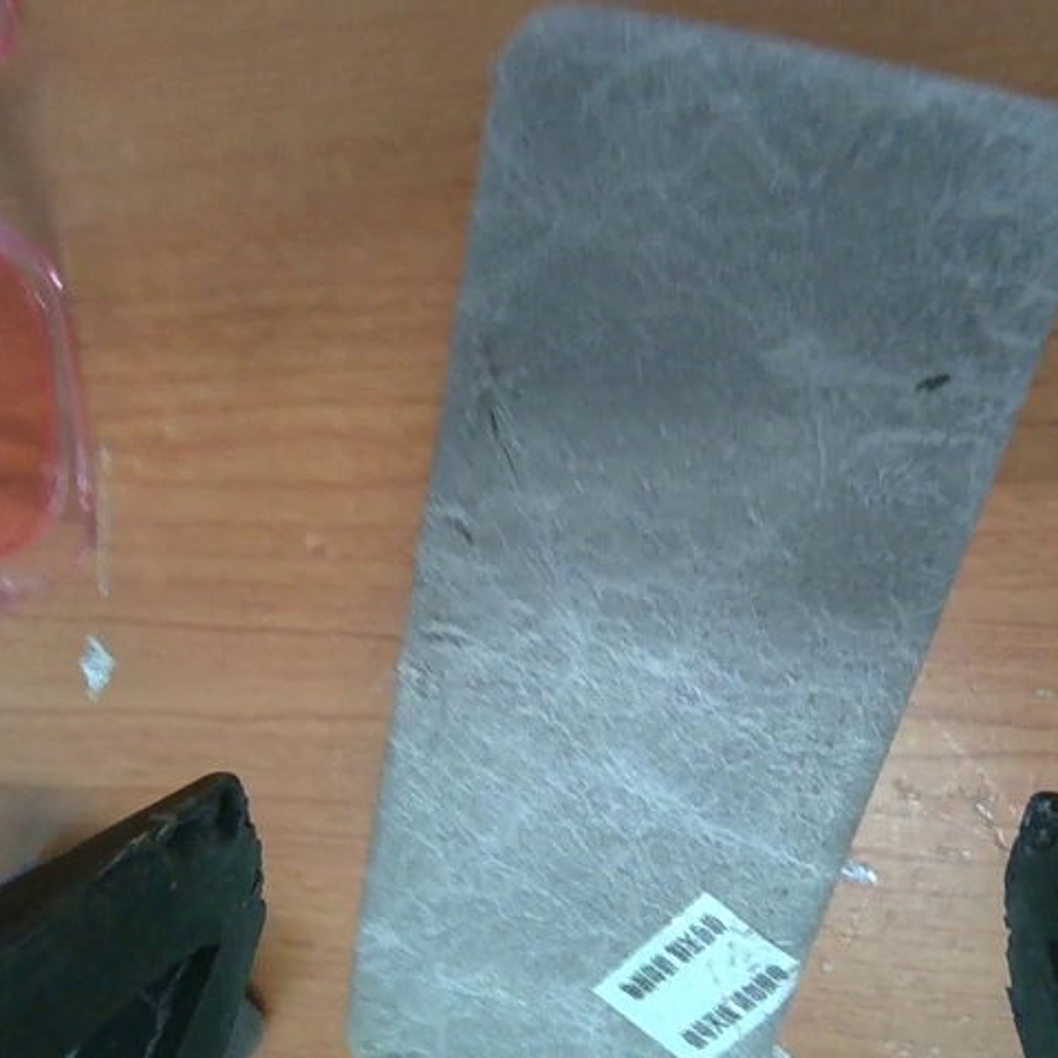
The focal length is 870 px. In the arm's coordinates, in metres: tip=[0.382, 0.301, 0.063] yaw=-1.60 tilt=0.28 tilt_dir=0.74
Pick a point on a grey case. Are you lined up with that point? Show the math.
Grey case: at (768, 265)
Going straight down, the gripper lands at: (662, 739)
Error right in the image ≈ 0.011 m
Error up in the image ≈ 0.058 m
Image right, in the arm's axes = (cos(yaw), sin(yaw)) = (cos(-1.60), sin(-1.60)) = (-0.029, -1.000)
Image up, in the arm's axes = (-sin(yaw), cos(yaw)) = (1.000, -0.029)
Move = error right × image right + error up × image up = 0.011 × (-0.029, -1.000) + 0.058 × (1.000, -0.029) = (0.058, -0.013) m
Target = tip + move = (0.382, 0.301) + (0.058, -0.013) = (0.440, 0.288) m
Length of the move = √(0.058² + (-0.013)²) = 0.059 m
Lined up (within 0.02 m)? 0.059 ≥ 0.02, so no
